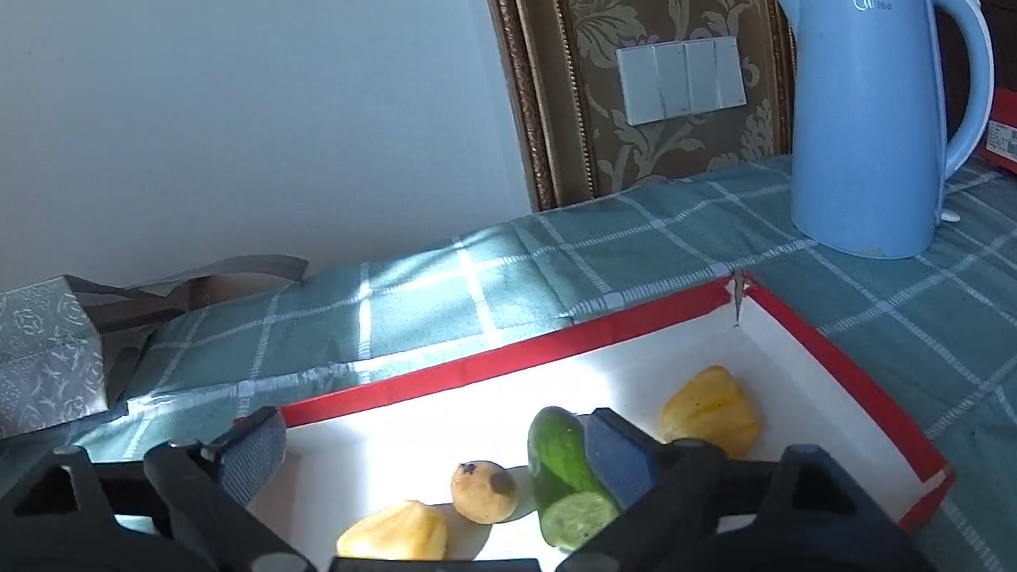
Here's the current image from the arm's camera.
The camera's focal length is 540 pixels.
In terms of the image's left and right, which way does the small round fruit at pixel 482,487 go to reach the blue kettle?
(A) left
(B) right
(B)
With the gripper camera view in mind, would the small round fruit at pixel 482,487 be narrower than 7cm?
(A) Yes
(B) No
(A)
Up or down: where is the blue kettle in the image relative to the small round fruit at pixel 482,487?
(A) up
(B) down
(A)
